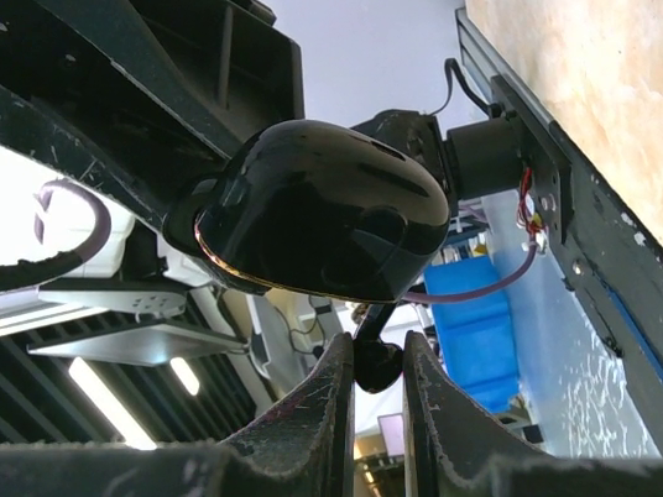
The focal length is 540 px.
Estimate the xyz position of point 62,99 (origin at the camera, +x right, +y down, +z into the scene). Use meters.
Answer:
(-0.078, -0.044, 0.169)

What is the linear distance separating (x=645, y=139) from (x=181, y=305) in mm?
436

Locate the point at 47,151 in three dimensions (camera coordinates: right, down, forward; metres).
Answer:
(-0.076, -0.026, 0.155)

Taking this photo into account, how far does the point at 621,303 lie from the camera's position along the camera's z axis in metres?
0.304

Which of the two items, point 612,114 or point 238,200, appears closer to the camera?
point 238,200

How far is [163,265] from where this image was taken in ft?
1.651

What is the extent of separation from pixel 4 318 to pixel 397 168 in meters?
1.014

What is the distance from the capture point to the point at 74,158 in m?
0.152

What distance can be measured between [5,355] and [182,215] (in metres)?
2.906

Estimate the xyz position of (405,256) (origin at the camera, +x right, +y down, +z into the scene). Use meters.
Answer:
(0.016, 0.002, 0.112)

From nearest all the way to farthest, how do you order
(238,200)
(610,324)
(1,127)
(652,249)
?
(238,200) < (1,127) < (652,249) < (610,324)

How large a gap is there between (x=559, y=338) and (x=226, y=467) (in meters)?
0.497

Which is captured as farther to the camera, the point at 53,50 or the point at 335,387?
the point at 53,50

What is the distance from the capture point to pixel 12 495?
3.3 centimetres

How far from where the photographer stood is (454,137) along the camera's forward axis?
0.432 metres

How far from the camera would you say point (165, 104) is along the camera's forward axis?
0.136 metres

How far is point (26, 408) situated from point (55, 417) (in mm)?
196

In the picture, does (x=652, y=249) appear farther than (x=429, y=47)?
No

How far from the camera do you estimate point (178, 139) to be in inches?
7.18

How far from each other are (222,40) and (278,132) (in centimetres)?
7.4

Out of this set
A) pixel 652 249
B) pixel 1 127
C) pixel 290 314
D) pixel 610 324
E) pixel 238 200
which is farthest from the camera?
pixel 290 314

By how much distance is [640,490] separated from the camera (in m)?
0.029

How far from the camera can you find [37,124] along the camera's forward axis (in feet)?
0.505
